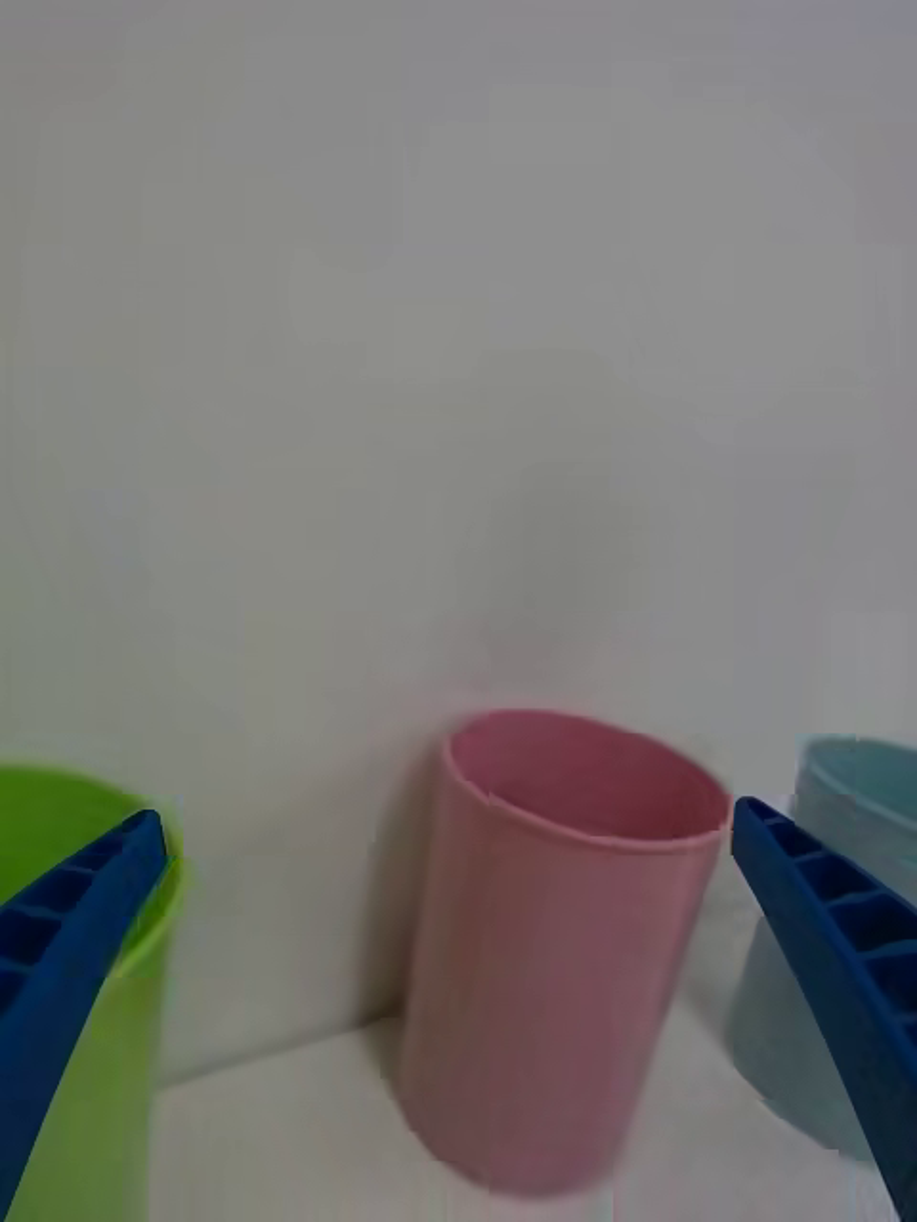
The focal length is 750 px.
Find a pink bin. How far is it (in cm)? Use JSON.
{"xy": [545, 955], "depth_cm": 36.0}
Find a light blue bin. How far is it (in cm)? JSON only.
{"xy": [799, 1041], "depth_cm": 46.8}
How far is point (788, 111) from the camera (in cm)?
46.7
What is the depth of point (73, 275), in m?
0.310
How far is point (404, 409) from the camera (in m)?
0.396
